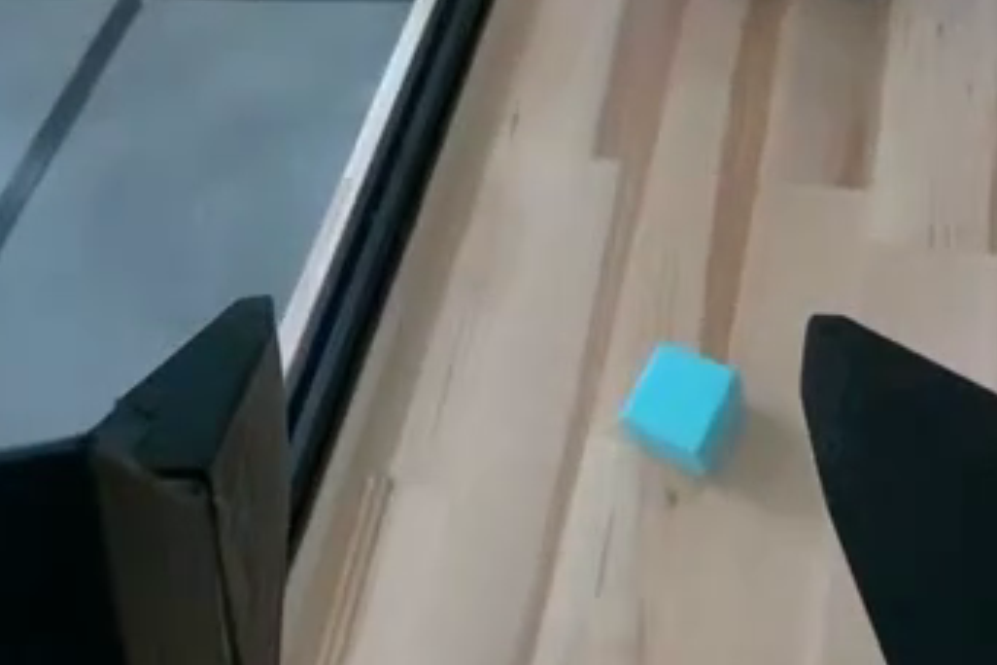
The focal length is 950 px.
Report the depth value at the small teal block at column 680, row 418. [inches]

approximately 11.8 in

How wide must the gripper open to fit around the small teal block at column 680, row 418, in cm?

approximately 3.7 cm

